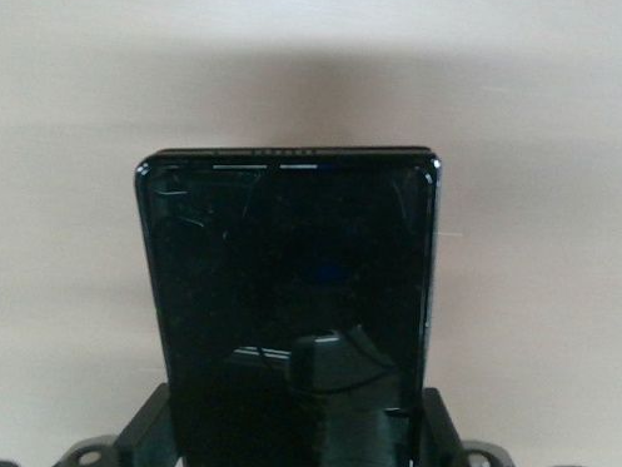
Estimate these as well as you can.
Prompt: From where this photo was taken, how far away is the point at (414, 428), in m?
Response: 0.133 m

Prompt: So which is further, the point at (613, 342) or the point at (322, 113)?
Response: The point at (613, 342)

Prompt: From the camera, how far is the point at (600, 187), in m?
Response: 0.194 m

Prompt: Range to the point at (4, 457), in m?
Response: 0.266 m

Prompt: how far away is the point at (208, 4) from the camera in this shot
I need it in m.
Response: 0.174 m

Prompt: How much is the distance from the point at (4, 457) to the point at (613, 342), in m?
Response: 0.318 m

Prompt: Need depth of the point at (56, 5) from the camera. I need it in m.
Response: 0.177 m

